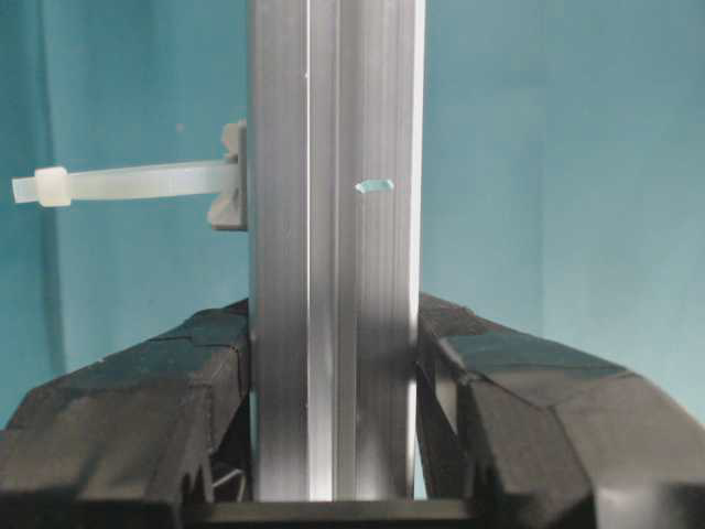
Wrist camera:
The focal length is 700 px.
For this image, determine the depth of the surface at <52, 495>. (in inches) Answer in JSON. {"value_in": 2.4}
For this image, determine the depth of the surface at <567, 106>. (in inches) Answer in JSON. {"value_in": 18.5}
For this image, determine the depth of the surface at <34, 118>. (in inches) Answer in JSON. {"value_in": 18.2}
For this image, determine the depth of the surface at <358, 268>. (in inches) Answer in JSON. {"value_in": 4.8}
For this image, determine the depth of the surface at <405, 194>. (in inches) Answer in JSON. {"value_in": 4.7}
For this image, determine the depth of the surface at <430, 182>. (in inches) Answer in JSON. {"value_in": 18.7}
